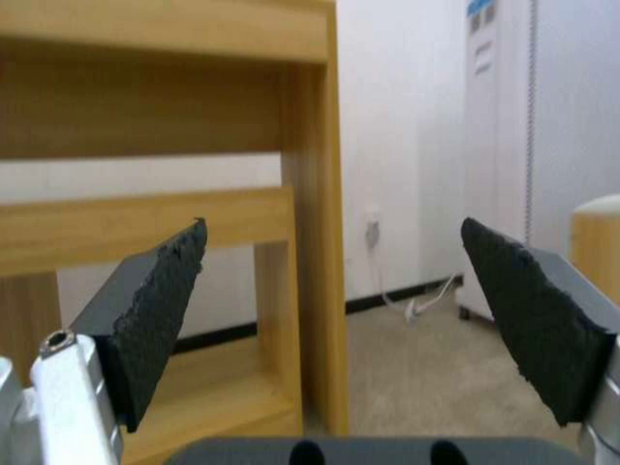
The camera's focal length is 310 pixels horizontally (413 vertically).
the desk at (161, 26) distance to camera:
59 cm
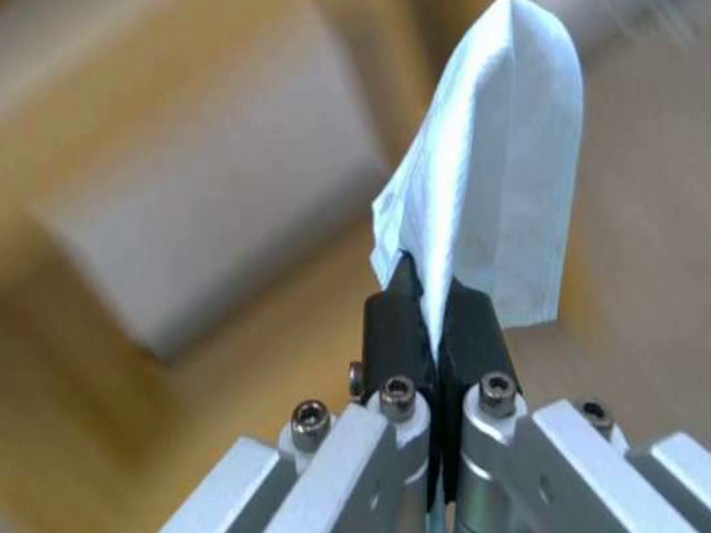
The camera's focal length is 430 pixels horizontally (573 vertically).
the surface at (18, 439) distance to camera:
55 cm
